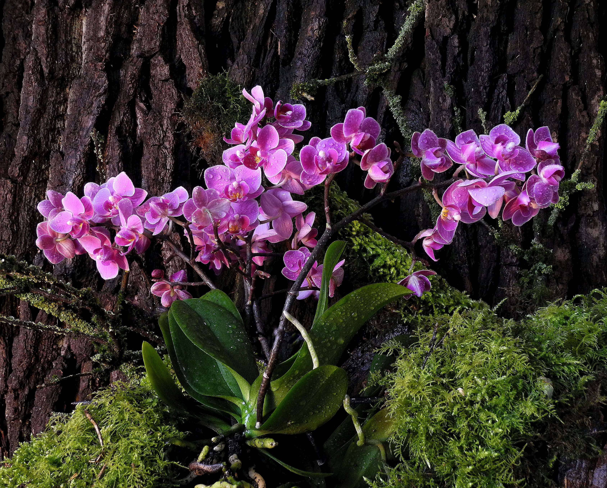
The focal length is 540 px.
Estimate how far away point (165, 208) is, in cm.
46.0
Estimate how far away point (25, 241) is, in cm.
62.9
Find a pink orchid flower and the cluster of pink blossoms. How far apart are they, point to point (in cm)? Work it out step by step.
Pink orchid flower: at (507, 151), depth ≈ 43.6 cm
Cluster of pink blossoms: at (223, 200), depth ≈ 43.8 cm
Difference across the image ≈ 23.1 cm
Depth difference = 43.8 - 43.6 = 0.2 cm
Straight-line distance = √(difference across the image² + depth difference²) = √(23.1² + 0.2²) = 23.1 cm
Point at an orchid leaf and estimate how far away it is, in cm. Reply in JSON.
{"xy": [338, 330], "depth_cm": 44.4}
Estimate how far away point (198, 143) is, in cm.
64.9
